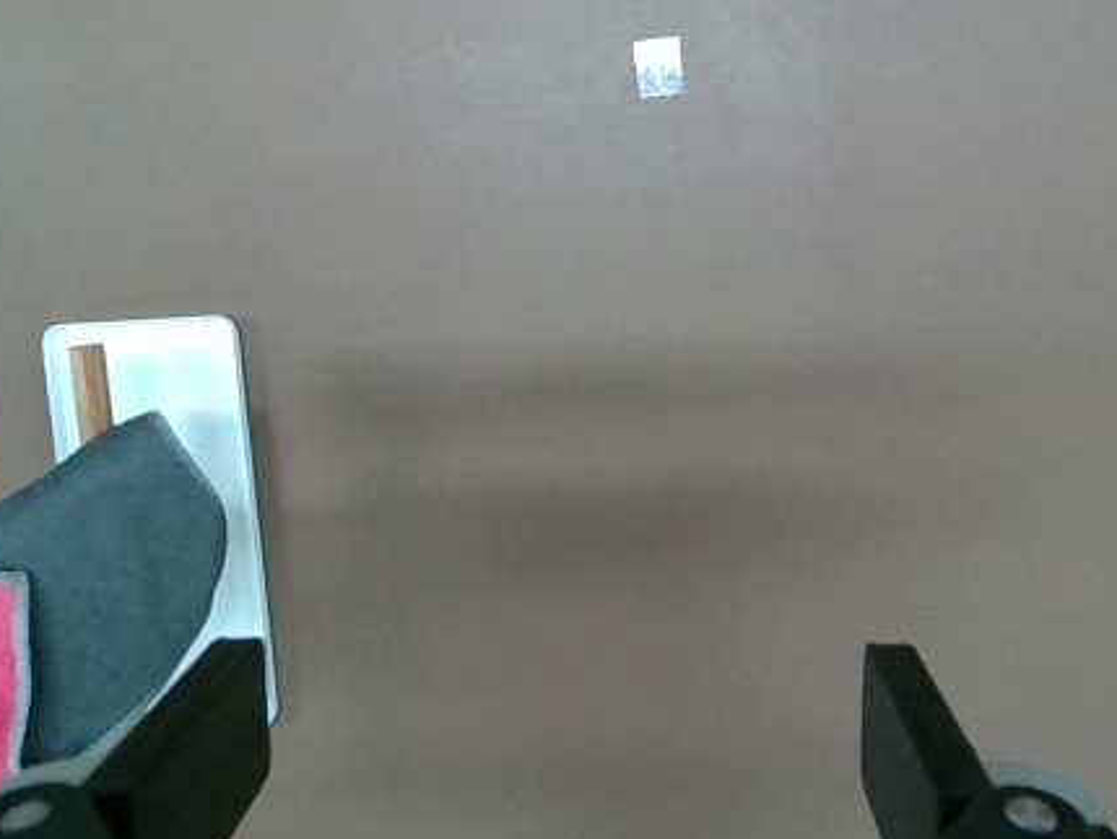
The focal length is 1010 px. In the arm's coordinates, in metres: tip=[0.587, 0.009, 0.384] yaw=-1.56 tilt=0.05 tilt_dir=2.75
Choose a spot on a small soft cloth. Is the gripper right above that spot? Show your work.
Small soft cloth: pixel (110, 549)
Going straight down, the gripper lands at: (628, 302)
Gap right in the picture ≈ -0.233 m
Gap up in the picture ≈ -0.092 m
Picture right, in the arm's axes = (cos(yaw), sin(yaw)) = (cos(-1.56), sin(-1.56)) = (0.011, -1.000)
Picture up, in the arm's axes = (-sin(yaw), cos(yaw)) = (1.000, 0.011)
Move = gap right × picture right + gap up × picture up = -0.233 × (0.011, -1.000) + (-0.092) × (1.000, 0.011) = (-0.095, 0.232) m
Target = tip + move = (0.587, 0.009) + (-0.095, 0.232) = (0.492, 0.241) m
Length of the move = √((-0.095)² + 0.232²) = 0.251 m
Lined up (within 0.02 m)? 0.251 ≥ 0.02, so no
